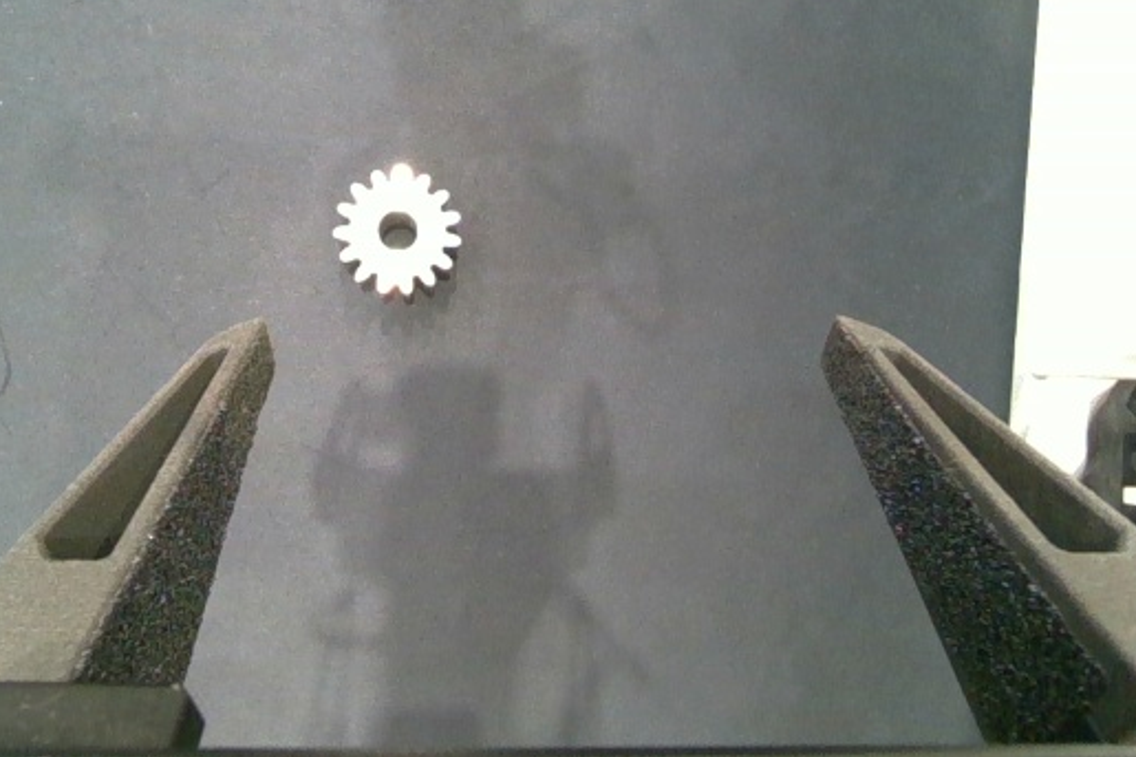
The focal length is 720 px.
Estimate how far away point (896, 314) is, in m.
0.336
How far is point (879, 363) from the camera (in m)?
0.107
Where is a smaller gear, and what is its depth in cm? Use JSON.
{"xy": [395, 237], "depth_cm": 30.6}
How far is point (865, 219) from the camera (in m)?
0.334
